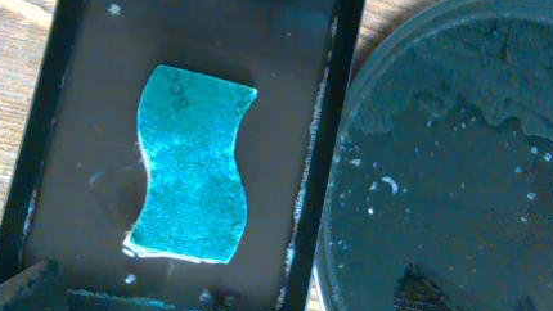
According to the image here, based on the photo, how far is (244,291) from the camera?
0.956ft

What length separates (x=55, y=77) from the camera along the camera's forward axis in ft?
0.814

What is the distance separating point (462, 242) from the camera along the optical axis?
33.6cm

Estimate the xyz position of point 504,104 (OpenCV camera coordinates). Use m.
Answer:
(0.180, -0.041, 0.348)

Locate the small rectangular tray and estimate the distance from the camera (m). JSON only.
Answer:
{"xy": [46, 98], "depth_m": 0.243}

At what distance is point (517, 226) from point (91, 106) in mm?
333

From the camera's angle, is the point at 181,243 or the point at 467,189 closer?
the point at 181,243

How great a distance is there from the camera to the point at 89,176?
263 millimetres

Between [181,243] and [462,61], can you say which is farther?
[462,61]

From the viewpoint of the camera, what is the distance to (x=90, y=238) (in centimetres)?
26.4

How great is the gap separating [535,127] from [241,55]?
0.245 meters

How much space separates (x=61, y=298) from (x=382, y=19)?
0.301 m

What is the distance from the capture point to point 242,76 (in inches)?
11.46

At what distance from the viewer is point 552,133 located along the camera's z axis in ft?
1.176

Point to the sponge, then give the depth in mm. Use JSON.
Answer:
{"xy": [190, 163], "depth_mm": 263}

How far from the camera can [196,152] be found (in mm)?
264

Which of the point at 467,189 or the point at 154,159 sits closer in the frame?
the point at 154,159

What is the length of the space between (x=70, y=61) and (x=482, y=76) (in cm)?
30.8

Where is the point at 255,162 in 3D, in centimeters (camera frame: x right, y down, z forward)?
(-1.6, 0.5, 29.3)
